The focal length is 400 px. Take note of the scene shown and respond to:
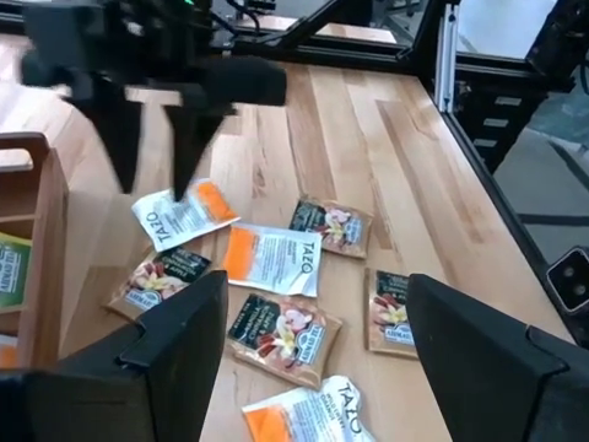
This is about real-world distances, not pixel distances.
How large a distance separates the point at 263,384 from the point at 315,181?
228 millimetres

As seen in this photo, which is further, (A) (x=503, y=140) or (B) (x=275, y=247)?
(A) (x=503, y=140)

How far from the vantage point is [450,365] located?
0.278 ft

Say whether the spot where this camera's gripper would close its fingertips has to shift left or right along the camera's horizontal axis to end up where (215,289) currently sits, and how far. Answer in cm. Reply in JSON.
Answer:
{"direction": "left", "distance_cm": 2.7}

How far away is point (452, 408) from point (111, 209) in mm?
345

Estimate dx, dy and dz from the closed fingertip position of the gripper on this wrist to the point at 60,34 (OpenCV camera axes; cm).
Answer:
(-13.0, -11.6, 9.4)

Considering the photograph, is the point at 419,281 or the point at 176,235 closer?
the point at 419,281

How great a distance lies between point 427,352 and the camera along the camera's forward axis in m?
0.094

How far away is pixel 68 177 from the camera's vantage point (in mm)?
381

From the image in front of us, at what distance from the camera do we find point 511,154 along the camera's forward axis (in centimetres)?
219.2

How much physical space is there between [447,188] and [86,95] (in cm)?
37.2

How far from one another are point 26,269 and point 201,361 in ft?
0.784

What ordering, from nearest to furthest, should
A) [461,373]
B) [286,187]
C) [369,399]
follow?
[461,373] < [369,399] < [286,187]

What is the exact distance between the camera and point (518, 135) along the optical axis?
73.8cm

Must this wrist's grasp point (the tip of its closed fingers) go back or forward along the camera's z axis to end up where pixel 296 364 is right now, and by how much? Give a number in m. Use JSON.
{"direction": "forward", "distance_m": 0.172}

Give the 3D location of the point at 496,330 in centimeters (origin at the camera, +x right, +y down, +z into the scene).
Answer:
(3.7, 2.0, 7.3)

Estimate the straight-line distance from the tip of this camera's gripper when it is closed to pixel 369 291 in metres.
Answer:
0.236

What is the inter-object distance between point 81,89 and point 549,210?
2109 millimetres

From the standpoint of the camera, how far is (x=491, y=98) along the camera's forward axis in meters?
0.684

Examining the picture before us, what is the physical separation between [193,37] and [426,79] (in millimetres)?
480

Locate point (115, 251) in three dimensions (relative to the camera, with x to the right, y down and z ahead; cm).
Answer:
(-14.9, 2.5, 33.0)

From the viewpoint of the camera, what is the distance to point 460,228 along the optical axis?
412 millimetres

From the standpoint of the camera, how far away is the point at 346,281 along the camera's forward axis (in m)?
0.343

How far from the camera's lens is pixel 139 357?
60 millimetres

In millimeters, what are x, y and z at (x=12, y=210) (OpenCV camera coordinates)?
(-240, -9, 332)

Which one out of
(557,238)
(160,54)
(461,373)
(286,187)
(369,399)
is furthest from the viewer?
(557,238)

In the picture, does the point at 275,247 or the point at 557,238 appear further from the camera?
the point at 557,238
